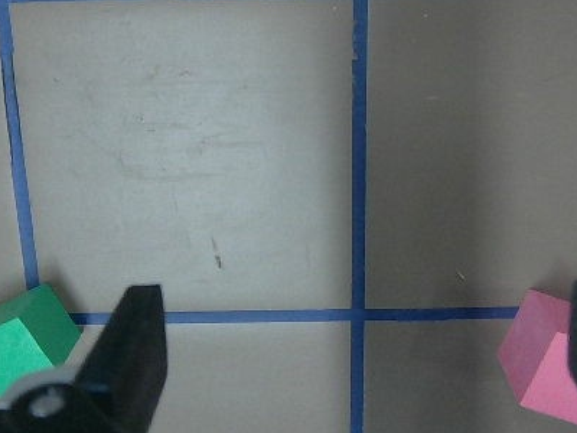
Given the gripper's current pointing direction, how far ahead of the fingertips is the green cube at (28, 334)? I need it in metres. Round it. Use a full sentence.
In the gripper's forward direction, the gap from the tips to the green cube at (28, 334) measures 0.26 metres.
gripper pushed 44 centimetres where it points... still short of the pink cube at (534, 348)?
No
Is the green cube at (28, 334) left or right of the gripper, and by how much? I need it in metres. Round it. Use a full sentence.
Lining my fingers up with the green cube at (28, 334) takes a sideways move of 0.21 metres to the left.
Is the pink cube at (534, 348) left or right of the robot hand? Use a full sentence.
To grasp the pink cube at (534, 348), the jaws have to slide right.
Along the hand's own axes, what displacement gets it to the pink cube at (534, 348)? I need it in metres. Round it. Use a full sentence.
Measured from the fingertips in gripper coordinates, the pink cube at (534, 348) lies 0.13 metres to the right, 0.17 metres down and 0.27 metres forward.
